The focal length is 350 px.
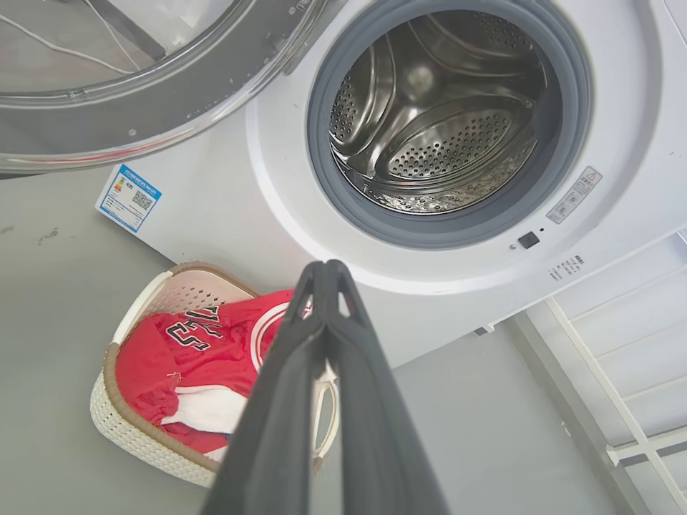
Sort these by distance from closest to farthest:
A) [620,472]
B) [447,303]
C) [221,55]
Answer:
1. [221,55]
2. [447,303]
3. [620,472]

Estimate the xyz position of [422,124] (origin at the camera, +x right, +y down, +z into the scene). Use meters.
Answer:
(0.176, -0.301, 0.791)

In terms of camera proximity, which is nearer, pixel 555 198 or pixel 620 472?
pixel 555 198

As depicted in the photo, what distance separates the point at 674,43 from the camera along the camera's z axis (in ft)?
1.107

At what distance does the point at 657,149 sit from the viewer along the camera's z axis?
39.9 centimetres

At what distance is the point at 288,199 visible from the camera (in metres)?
0.524

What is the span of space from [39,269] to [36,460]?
0.257m

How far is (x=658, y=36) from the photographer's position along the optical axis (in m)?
0.335

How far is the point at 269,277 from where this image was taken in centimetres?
60.1

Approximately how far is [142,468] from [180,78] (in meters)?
0.476

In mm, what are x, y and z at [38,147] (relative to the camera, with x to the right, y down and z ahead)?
(-195, -70, 213)

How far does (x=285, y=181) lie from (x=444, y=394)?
83.5cm

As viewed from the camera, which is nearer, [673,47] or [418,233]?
[673,47]

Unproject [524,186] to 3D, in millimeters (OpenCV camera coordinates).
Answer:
(245, -97, 479)

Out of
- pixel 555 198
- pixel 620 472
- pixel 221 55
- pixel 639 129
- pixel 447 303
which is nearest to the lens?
pixel 221 55

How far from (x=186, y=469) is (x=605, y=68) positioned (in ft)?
2.153

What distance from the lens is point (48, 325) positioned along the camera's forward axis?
46.4 centimetres

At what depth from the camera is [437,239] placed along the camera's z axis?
0.539 meters

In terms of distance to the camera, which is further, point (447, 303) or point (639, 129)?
point (447, 303)

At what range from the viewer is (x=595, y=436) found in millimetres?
1394

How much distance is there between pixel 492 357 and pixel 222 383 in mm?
1229

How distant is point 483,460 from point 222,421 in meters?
0.847

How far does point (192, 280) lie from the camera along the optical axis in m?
0.513
